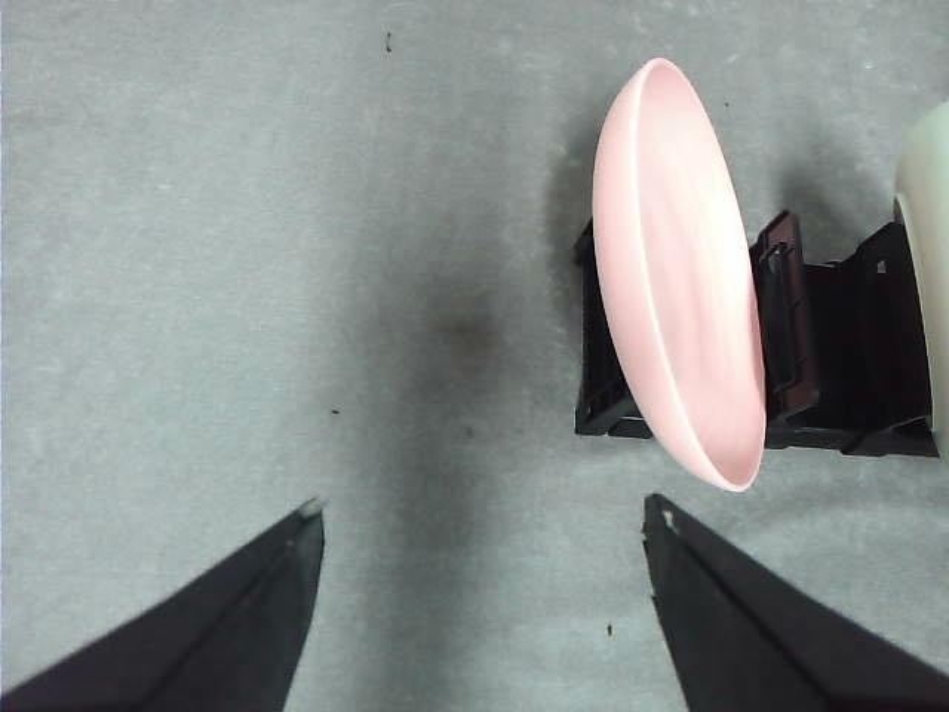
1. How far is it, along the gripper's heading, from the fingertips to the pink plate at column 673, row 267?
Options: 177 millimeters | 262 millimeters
262 millimeters
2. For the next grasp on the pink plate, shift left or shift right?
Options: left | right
right
